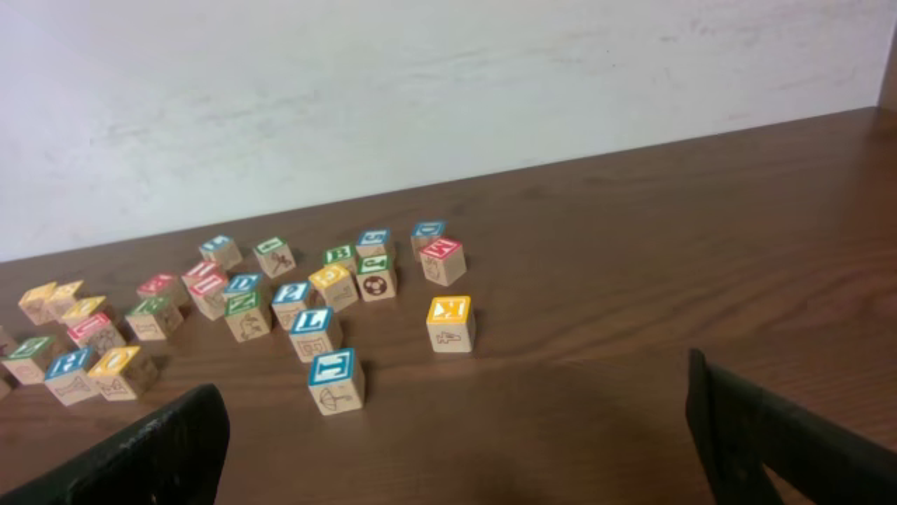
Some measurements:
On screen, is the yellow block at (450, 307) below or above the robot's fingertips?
In the image, the yellow block at (450, 307) is above the robot's fingertips.

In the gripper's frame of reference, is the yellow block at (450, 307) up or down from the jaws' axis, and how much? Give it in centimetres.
Move the gripper 10.9 centimetres down.

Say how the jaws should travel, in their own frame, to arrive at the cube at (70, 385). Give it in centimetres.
Shift 30.2 centimetres left, 17.8 centimetres down and 21.1 centimetres forward.

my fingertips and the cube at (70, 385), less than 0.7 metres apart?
yes

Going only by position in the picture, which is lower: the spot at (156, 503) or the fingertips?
In the picture, the spot at (156, 503) appears lower than the fingertips.

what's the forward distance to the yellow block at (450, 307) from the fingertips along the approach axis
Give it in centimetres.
About 22.0 centimetres, forward only.

